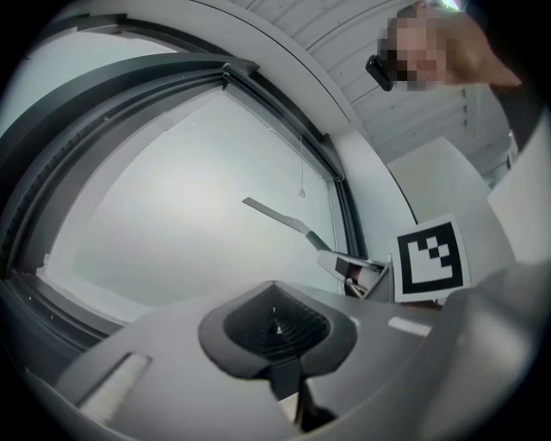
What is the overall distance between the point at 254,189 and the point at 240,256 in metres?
0.173

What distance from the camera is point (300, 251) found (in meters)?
0.366

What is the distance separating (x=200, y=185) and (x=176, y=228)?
96 millimetres

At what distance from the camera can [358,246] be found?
20.37 inches

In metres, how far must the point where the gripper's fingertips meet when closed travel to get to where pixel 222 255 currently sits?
0.147

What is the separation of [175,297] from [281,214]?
0.294m

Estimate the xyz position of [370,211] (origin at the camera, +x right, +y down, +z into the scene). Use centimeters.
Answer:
(48.1, -4.8, 57.7)

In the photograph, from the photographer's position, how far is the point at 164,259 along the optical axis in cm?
15.0

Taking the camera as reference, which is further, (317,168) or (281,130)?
(317,168)

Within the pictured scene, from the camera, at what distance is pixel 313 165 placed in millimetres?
671

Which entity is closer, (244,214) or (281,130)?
(244,214)

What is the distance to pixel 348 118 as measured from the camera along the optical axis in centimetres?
97.6

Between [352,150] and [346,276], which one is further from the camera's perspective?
[352,150]

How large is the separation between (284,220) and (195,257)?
0.738 ft

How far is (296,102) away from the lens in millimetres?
904

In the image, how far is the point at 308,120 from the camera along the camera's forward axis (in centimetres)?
101.3

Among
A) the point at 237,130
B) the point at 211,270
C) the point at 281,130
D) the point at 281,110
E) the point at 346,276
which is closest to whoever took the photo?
the point at 346,276

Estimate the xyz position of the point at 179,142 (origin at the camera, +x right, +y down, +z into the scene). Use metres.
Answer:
(-0.207, -0.168, 0.216)

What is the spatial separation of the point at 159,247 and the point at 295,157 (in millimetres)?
613

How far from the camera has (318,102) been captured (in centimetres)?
88.7

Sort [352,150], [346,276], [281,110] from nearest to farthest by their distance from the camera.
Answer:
[346,276] → [281,110] → [352,150]

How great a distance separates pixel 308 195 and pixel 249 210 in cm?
32.1

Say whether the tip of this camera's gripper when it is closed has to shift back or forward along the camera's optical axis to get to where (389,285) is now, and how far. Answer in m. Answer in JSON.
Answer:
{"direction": "back", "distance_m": 0.024}

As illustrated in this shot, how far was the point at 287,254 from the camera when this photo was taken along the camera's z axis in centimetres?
32.9

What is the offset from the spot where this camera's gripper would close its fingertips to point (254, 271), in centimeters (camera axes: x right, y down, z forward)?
(-5.1, 4.8, 13.7)

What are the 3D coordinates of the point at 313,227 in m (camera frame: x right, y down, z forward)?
(0.139, 0.026, 0.466)

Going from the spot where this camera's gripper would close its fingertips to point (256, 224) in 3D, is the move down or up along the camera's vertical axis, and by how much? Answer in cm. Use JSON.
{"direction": "up", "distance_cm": 4.5}
